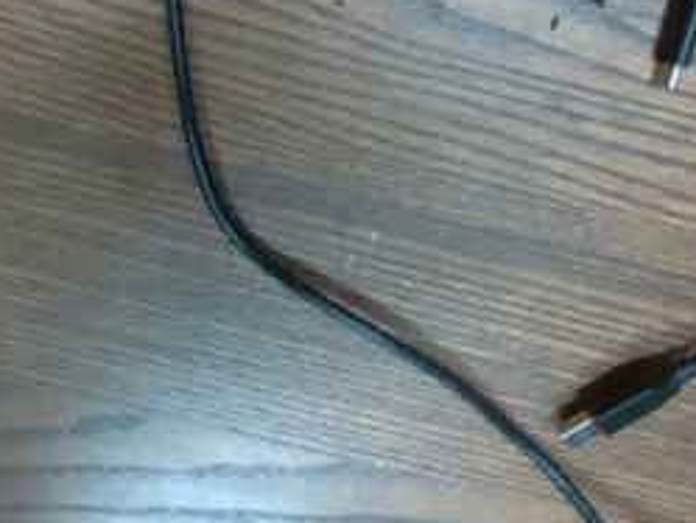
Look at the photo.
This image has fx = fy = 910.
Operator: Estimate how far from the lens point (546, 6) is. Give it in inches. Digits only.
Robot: 10.7
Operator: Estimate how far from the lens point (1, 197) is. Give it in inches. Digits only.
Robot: 11.2
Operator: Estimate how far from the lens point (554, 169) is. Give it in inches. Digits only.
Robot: 11.3
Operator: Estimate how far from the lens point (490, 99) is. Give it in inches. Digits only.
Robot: 11.0
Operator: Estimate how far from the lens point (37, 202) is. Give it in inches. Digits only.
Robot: 11.2
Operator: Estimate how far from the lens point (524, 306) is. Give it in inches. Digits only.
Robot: 11.9
